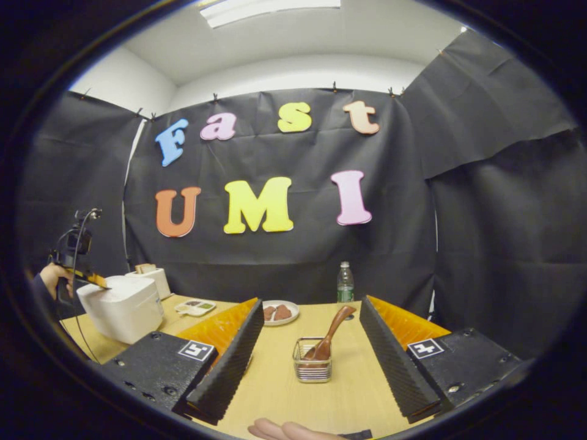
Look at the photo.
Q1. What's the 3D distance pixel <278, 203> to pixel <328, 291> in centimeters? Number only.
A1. 54.0

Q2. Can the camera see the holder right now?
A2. yes

